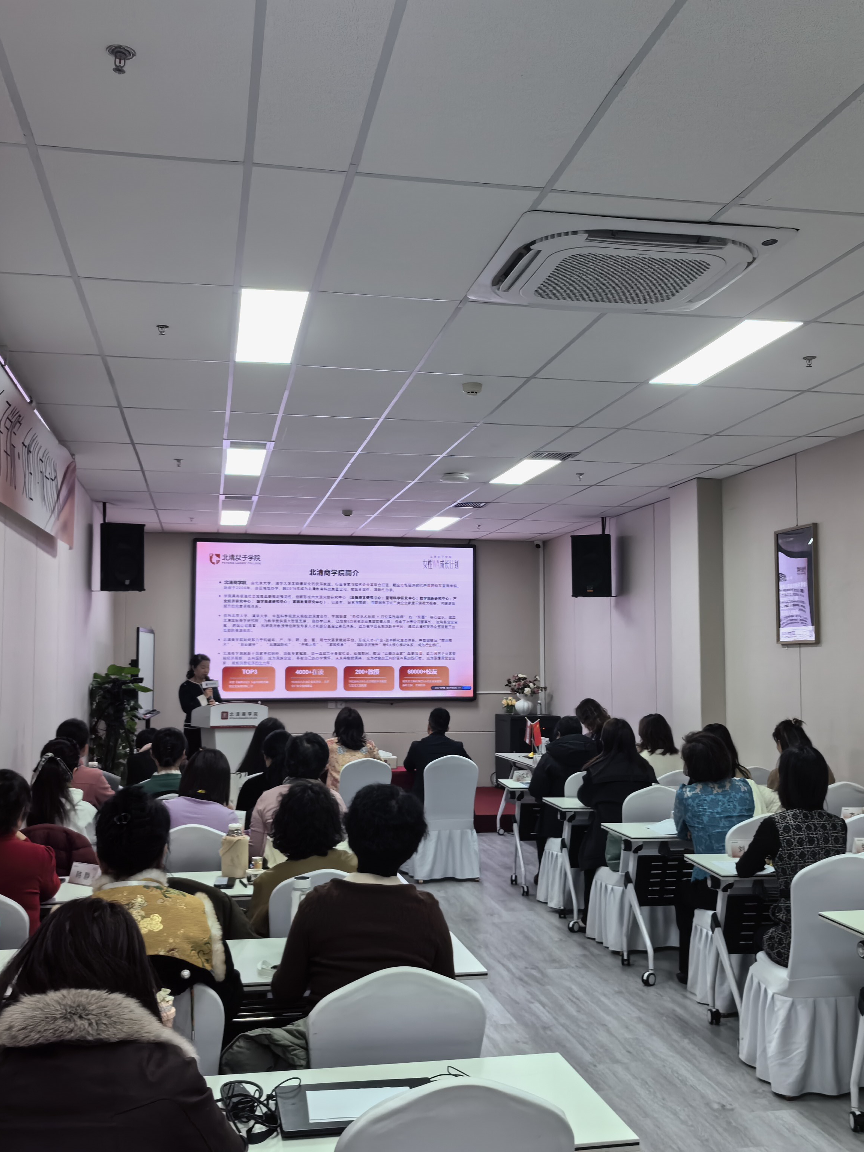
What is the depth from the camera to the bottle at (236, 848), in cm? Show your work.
Edges: (234, 824), (234, 878)
True size across the view ≈ 21.6 cm
Apparent size = 878 - 824 = 54 px
Focal length ≈ 1200 px
Depth = focal length × true size / apparent size = 1200 × 21.6 / 54 = 480.0 cm
